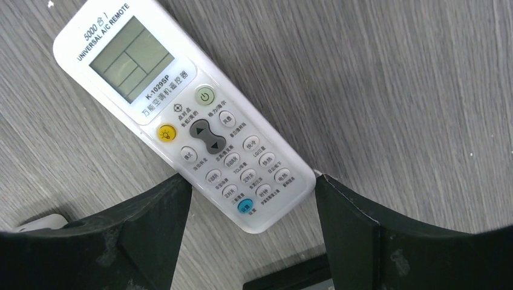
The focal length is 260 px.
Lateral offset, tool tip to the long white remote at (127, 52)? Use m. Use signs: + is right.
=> -0.052
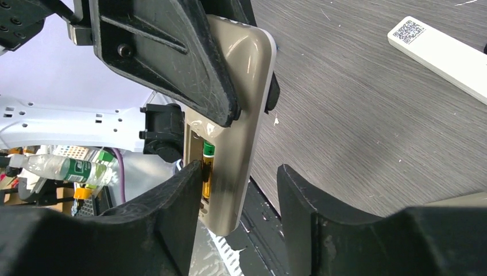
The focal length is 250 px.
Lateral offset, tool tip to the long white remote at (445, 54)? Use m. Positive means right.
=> 0.237
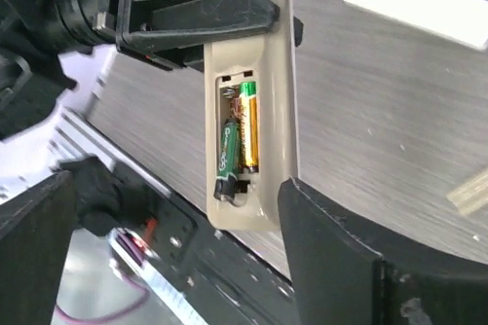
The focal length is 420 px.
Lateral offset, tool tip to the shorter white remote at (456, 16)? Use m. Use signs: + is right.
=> 0.236
